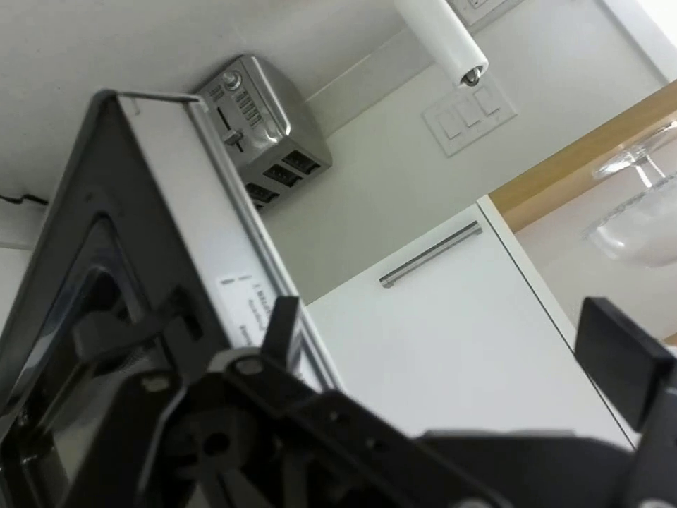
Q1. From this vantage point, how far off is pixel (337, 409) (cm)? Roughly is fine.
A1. 9 cm

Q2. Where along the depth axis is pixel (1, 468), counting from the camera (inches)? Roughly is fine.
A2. 15 in

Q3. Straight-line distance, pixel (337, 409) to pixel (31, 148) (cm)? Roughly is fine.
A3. 102 cm

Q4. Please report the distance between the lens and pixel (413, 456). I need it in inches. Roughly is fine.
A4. 3 in

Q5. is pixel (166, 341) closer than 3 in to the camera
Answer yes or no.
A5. no

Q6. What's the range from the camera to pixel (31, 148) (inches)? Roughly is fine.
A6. 36 in

